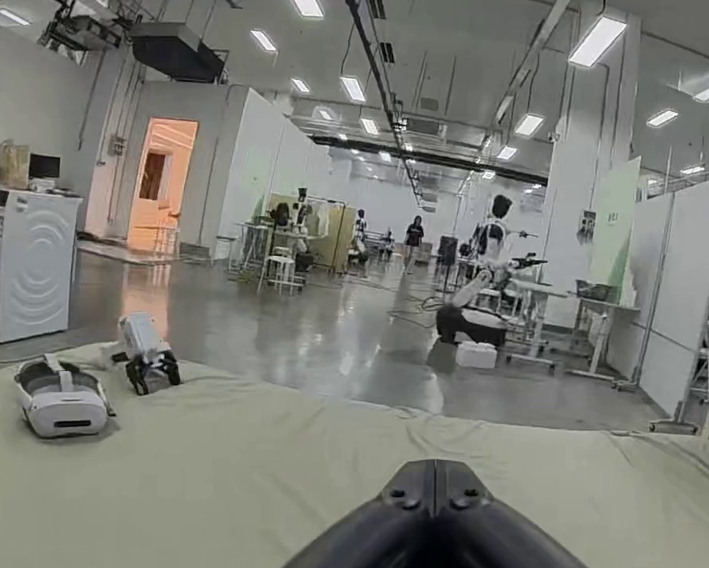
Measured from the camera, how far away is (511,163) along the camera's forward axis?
24.753 ft

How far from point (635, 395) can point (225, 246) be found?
6.27 meters

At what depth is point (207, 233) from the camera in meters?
7.14

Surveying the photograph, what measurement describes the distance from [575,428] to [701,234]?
1678 mm

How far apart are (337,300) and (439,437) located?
4877 mm

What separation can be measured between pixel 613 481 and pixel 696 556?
1.041 feet

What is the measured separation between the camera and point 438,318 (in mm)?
4426

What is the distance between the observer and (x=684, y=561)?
54.1 cm

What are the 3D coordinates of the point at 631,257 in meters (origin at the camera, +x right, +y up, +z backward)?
(2.722, 0.259, -3.845)

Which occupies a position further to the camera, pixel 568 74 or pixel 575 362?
pixel 568 74

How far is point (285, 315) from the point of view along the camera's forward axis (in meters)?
4.59

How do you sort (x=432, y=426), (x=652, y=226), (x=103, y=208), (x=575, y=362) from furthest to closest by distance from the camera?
(x=103, y=208), (x=575, y=362), (x=652, y=226), (x=432, y=426)

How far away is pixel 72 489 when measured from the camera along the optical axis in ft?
1.95

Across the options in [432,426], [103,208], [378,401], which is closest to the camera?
[432,426]

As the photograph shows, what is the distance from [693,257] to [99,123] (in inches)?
328.79

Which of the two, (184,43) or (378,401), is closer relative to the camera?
(378,401)

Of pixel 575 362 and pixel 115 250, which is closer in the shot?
pixel 575 362

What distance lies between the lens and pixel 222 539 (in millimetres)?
583

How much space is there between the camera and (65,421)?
724mm

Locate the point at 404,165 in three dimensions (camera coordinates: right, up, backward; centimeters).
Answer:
(85.5, 210.0, -771.4)

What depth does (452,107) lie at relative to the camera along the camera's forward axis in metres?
7.93

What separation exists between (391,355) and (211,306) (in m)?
1.91

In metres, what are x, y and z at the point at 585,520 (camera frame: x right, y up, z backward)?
(0.426, -0.466, -0.708)
